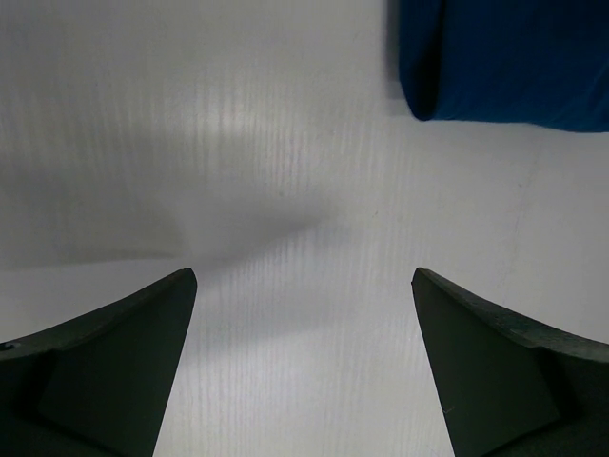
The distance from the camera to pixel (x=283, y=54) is 15 centimeters.
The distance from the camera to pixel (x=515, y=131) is 21 centimeters.
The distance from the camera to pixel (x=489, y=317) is 9 centimeters.
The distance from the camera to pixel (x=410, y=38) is 16 centimeters.
